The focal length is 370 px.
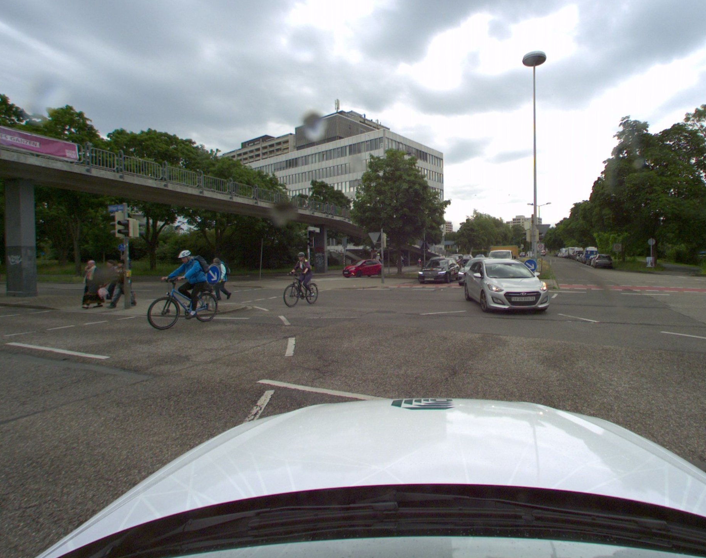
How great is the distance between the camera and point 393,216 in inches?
973

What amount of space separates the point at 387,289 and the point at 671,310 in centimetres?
1195

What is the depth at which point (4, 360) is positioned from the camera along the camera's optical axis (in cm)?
695

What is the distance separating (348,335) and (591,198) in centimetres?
3842

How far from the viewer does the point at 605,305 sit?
10.2 m

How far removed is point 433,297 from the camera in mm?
13782

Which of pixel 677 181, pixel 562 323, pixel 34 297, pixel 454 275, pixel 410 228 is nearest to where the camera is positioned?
pixel 562 323

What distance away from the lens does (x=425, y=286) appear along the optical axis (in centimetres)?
1914

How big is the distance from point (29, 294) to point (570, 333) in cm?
2089

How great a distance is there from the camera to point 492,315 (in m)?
9.34

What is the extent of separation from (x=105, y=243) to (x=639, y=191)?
6056 cm

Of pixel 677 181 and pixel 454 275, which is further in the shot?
pixel 677 181

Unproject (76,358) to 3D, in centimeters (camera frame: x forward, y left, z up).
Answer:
(687, 427, -122)

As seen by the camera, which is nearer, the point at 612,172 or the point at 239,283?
the point at 239,283

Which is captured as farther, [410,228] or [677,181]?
[677,181]

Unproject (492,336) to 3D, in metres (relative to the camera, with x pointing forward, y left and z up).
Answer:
(6.89, -2.71, -1.10)

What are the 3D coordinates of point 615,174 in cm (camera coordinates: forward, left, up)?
(3108, -2474, 969)

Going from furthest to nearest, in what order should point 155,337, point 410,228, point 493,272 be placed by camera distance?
point 410,228 > point 493,272 > point 155,337

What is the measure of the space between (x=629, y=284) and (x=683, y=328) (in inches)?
506

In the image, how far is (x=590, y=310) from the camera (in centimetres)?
948

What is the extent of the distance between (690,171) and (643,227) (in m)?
5.97

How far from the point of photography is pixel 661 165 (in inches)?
1306

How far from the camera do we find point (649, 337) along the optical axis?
19.9 ft
